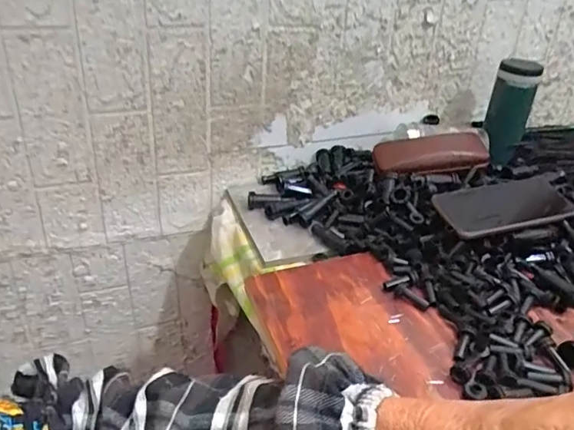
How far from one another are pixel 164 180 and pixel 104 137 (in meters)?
0.111

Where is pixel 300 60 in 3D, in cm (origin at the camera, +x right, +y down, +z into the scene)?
(1.8, -21.8, 70.4)

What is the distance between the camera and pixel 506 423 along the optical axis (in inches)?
7.26

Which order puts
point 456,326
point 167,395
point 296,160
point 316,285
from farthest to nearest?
point 296,160
point 316,285
point 456,326
point 167,395

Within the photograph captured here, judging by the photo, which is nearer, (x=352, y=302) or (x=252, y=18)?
(x=352, y=302)

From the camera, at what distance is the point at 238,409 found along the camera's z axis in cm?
24.6

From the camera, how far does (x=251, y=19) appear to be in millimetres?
655

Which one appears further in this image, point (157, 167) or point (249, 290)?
point (157, 167)

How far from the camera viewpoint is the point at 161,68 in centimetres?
64.7

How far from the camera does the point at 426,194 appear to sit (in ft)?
2.168

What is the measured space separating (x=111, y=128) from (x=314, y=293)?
0.346 metres

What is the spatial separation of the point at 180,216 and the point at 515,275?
478 mm

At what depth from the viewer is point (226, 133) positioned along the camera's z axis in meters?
0.730

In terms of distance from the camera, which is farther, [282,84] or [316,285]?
[282,84]

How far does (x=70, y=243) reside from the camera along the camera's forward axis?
73.0cm

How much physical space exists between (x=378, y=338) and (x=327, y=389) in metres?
0.293

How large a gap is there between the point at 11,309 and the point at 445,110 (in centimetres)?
75.9

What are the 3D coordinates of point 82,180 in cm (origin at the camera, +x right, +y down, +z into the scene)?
(-28.2, -4.8, 68.9)

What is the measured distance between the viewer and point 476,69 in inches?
32.31

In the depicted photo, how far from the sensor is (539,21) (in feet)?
2.676

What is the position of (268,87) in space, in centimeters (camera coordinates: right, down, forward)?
(-2.6, -18.2, 71.4)

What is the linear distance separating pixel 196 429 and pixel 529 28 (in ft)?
2.719

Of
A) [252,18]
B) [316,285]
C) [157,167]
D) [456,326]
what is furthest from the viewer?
[157,167]
